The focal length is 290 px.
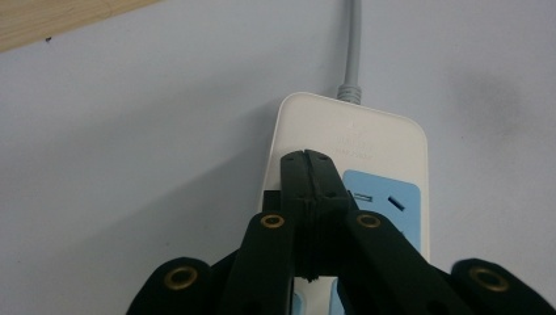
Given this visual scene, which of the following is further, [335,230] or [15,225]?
[15,225]

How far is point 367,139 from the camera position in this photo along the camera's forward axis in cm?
12.4

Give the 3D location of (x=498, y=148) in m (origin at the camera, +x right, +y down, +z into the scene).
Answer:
(0.133, -0.005, 0.170)

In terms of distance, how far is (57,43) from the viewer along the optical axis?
15.0 centimetres

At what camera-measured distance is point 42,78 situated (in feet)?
0.47

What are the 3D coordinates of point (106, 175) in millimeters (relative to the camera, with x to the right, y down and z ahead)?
(-79, 8, 130)

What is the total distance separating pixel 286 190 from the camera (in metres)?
0.08

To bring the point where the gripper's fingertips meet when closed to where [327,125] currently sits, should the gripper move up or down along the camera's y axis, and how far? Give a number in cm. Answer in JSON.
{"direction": "up", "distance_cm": 2.1}

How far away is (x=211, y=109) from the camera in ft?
0.49

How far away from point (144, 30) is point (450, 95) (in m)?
0.19

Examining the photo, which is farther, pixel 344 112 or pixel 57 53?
pixel 57 53

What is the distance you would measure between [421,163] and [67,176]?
0.16 m

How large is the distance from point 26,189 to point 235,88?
0.11 m

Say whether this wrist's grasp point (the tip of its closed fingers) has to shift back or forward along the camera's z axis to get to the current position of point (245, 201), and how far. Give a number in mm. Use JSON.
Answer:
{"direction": "forward", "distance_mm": 22}

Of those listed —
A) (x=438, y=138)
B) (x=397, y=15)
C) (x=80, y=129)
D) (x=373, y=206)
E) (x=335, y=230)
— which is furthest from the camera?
(x=397, y=15)

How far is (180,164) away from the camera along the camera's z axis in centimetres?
13.7

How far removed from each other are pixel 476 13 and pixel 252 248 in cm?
24.7

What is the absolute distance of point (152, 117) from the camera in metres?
0.14

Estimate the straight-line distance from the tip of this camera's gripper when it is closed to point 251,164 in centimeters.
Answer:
3.7

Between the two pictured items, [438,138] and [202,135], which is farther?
[438,138]

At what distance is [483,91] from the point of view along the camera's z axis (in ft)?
0.60

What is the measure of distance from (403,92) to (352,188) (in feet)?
0.30

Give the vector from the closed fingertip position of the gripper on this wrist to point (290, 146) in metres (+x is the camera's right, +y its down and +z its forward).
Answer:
(-0.005, -0.012, 0.004)

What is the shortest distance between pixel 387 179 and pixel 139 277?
0.365ft

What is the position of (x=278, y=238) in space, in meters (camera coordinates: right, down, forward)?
(0.000, 0.019, 0.066)

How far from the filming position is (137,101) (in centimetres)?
14.5

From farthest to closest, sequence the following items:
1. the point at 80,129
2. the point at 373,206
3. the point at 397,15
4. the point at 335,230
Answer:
1. the point at 397,15
2. the point at 80,129
3. the point at 373,206
4. the point at 335,230
